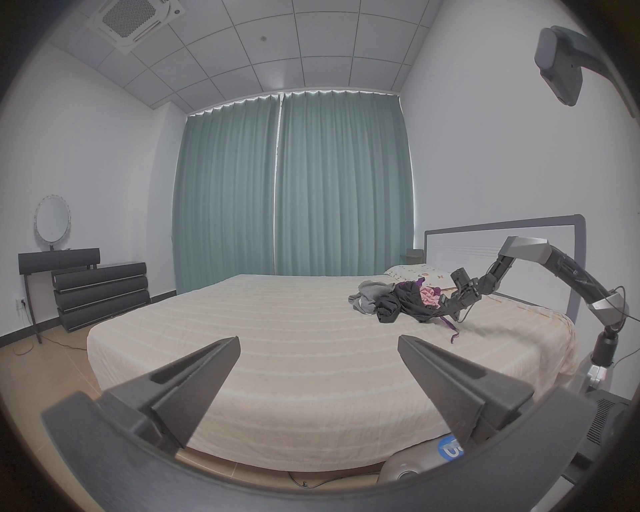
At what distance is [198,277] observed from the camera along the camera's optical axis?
6.964 ft

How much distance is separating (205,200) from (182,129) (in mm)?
1433

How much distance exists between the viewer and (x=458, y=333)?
47.1 centimetres

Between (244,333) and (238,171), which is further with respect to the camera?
(238,171)

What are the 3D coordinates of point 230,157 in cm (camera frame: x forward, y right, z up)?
(196.6, -118.9, 131.6)

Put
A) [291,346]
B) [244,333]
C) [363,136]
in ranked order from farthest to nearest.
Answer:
[363,136] → [244,333] → [291,346]

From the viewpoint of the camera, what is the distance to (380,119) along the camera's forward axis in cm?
185.8

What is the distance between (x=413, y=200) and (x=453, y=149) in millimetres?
872

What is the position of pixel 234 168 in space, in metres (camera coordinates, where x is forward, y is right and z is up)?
(1.978, -1.121, 1.144)

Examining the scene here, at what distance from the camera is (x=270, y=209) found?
2004 millimetres

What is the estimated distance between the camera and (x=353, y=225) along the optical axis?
6.519ft

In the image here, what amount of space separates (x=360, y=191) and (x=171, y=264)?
111.24 inches

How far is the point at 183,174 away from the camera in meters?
2.00

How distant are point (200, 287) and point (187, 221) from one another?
3.142ft

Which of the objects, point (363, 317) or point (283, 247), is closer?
point (363, 317)

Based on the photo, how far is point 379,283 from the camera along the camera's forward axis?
859 mm

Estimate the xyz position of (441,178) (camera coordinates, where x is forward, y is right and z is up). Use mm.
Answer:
(1327, 1138, 730)

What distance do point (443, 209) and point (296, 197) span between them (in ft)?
5.18

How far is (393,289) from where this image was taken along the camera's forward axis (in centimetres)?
88.8

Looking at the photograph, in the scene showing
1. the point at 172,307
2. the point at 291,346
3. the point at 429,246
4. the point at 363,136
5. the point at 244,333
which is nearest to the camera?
the point at 291,346

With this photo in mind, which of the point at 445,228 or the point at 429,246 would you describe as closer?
the point at 445,228

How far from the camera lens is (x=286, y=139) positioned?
1.92 meters

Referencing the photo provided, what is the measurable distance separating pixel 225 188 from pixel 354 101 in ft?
6.92
